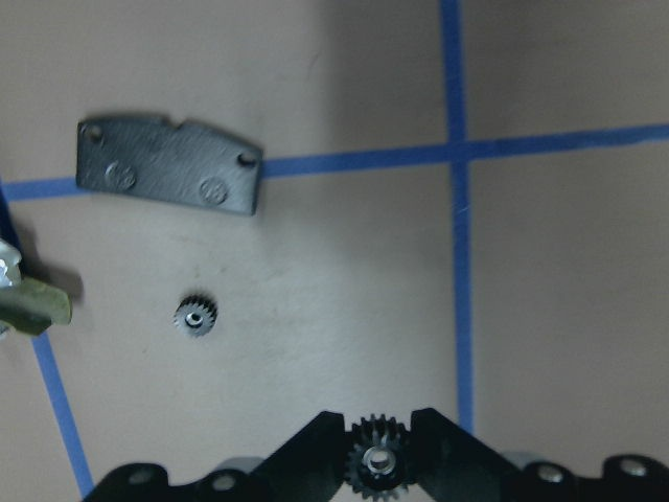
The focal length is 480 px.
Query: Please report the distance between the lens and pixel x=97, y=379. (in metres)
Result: 0.282
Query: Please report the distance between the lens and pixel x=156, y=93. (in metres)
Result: 0.238
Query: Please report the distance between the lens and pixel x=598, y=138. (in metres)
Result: 0.256
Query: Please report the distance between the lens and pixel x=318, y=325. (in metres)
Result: 0.280
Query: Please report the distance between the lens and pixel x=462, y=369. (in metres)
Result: 0.293
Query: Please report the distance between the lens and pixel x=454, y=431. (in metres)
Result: 0.129
